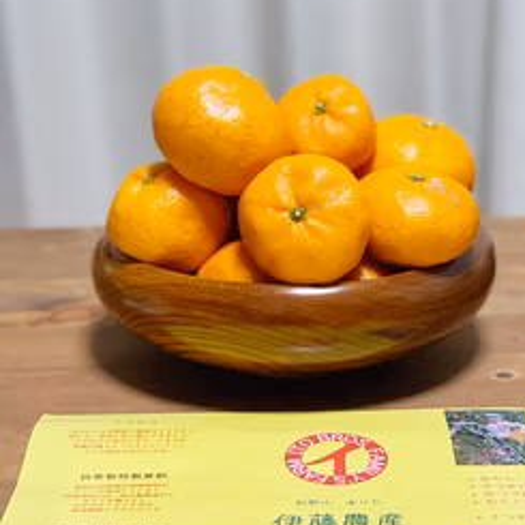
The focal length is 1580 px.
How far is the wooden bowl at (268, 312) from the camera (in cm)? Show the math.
Endpoints: (96, 294), (492, 286)
Physical size ~ 23.1 cm
Size in pixels = sqrt((492 - 96)**2 + (294 - 286)**2) = 396 px
Distance from the camera = focal length * physical size / size in pixels = 1580 * 23.1 / 396 = 92.2 cm
